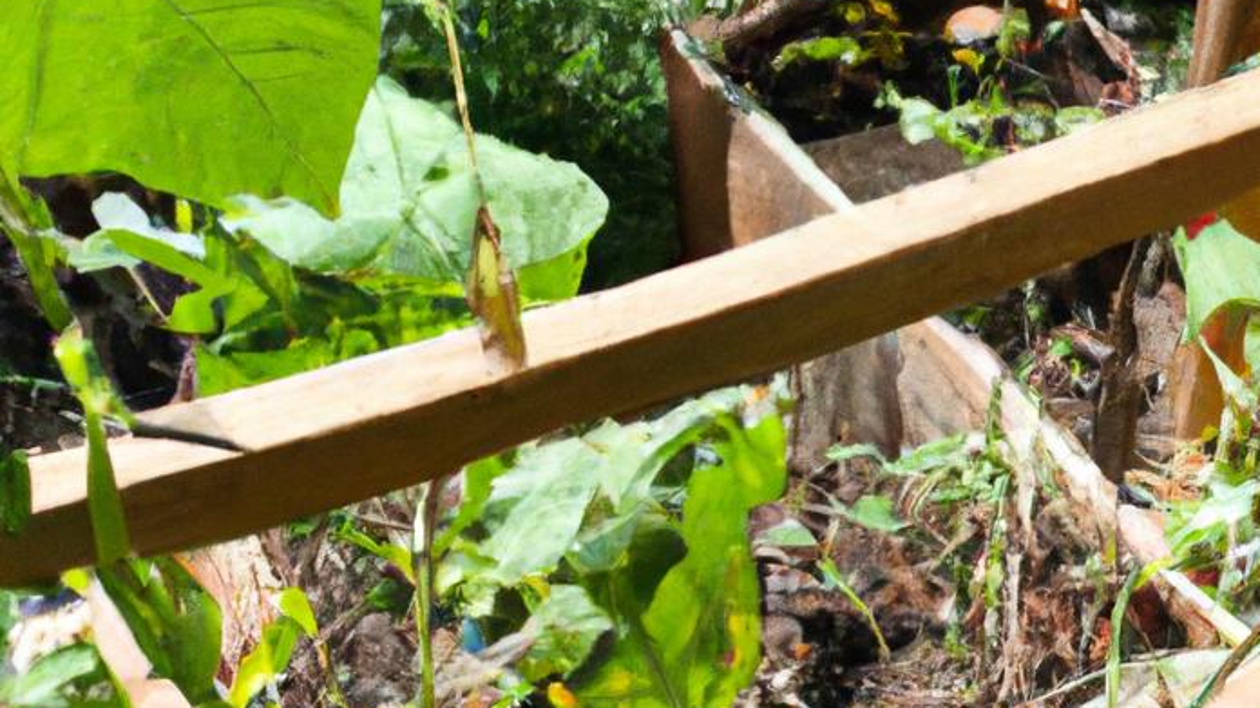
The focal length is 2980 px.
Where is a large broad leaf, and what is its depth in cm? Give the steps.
Location: (437, 205)
Endpoints: (243, 205), (603, 212)
Apparent size = sqrt((603 - 243)^2 + (212 - 205)^2) = 360 px
Physical size ≈ 22.0 cm
Depth = focal length * physical size / apparent size = 2980 * 22.0 / 360 = 182.1 cm
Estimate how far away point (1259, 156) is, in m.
1.818
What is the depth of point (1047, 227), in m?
1.753
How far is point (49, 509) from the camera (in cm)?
157.8
